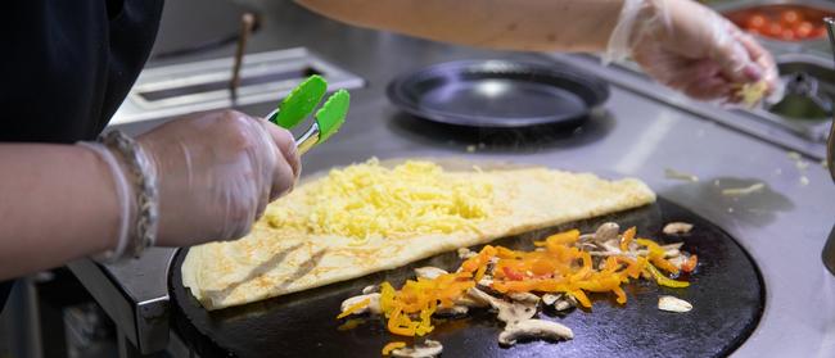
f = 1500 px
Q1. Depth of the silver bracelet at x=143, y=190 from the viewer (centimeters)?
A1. Its depth is about 93.3 centimeters.

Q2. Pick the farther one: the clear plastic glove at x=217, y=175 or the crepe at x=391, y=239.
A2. It's the crepe.

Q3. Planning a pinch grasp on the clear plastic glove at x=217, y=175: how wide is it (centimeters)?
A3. Close to 9.7 centimeters.

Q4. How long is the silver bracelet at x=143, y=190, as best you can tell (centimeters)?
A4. Best guess, 7.1 centimeters.

